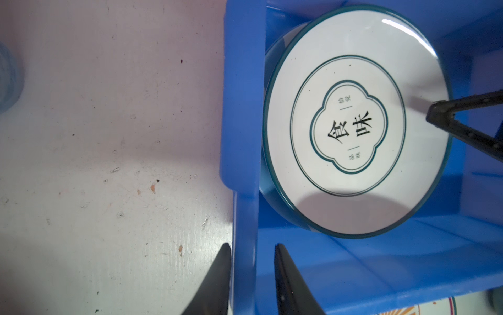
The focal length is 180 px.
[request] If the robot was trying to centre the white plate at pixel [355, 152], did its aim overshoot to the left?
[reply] yes
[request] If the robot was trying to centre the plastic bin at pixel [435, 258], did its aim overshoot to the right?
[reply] no
